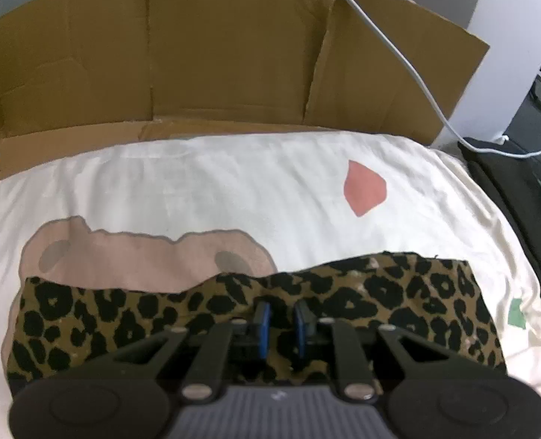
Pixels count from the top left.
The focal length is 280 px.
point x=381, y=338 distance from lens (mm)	79
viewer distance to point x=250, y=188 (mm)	220
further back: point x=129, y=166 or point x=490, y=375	point x=129, y=166
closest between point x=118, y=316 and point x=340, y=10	point x=118, y=316
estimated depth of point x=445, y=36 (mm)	210
